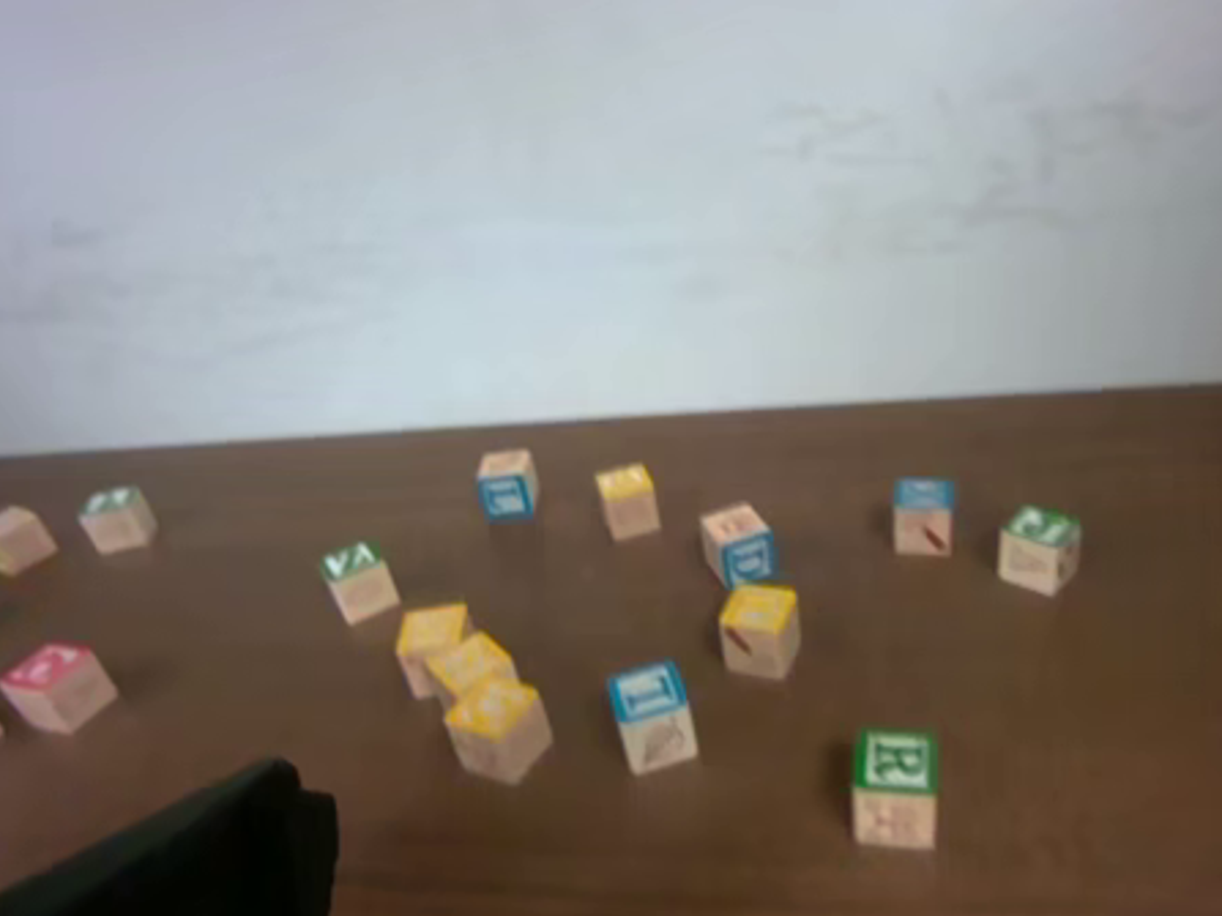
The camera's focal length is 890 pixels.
Quick check: width of the small cube at 1040,537?
3.9 centimeters
Edge to edge, how wide is the block at 895,791?
3.0 centimeters
The small cube at 1040,537 is how far from the block at 895,791?
17.5 centimeters
Depth of the small cube at 1040,537 from the viewer?
44.6 centimeters
how long is the thing, the block at 895,791
4.3 centimeters
